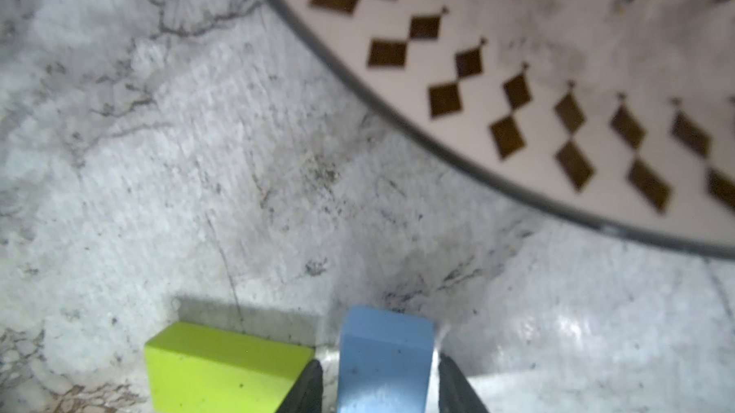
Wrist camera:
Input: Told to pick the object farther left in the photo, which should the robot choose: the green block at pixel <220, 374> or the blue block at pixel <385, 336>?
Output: the green block
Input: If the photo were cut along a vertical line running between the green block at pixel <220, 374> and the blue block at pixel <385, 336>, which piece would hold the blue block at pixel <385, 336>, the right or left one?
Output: right
